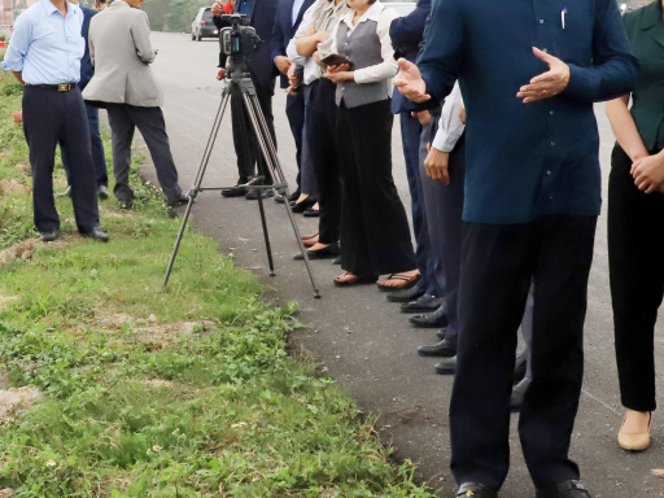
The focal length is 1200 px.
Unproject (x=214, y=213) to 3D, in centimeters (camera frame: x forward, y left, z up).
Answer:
(1041, 102, 31)

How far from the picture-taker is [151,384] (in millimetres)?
5462

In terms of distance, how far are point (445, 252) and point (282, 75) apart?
4862mm

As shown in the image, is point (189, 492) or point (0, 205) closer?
point (189, 492)

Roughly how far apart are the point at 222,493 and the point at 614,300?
1650mm

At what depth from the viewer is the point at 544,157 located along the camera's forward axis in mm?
3864

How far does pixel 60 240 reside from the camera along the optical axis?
356 inches

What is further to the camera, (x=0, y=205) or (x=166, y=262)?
(x=0, y=205)

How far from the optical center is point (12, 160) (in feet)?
43.5

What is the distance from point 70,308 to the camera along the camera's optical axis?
690 cm

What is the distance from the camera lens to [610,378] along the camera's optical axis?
565 cm

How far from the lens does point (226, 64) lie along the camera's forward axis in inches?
323

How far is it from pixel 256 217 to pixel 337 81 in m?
3.06

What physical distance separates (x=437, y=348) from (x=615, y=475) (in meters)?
1.69

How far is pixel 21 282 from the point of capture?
7681 mm

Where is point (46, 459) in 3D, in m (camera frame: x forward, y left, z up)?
(4.55, 1.08, -0.79)

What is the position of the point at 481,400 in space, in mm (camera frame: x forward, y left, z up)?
(4051, -501, -504)

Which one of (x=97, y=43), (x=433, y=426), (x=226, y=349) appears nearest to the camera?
(x=433, y=426)

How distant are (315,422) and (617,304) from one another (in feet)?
4.30

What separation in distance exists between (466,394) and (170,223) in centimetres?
591

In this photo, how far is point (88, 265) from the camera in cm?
809

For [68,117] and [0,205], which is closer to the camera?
[68,117]

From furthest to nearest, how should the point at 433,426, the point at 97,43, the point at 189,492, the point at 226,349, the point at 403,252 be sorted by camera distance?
the point at 97,43 → the point at 403,252 → the point at 226,349 → the point at 433,426 → the point at 189,492
